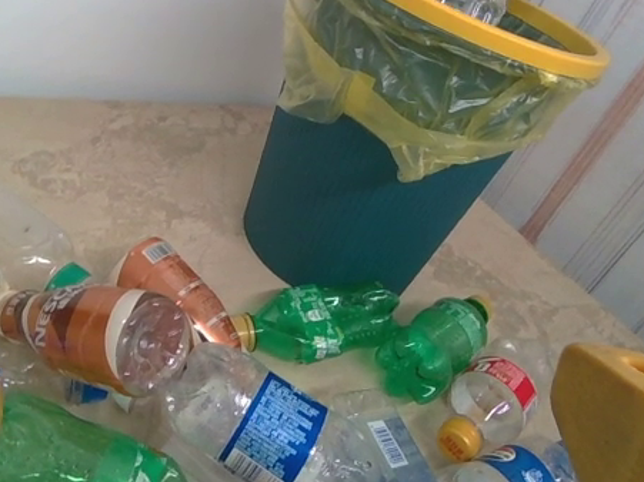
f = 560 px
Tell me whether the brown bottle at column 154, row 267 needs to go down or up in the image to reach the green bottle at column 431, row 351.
down
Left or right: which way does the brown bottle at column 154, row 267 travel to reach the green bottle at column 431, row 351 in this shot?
right
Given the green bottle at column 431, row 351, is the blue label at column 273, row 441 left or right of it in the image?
left
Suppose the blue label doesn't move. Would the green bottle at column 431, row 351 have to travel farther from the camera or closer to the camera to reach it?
closer
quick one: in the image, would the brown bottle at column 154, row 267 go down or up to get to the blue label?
down
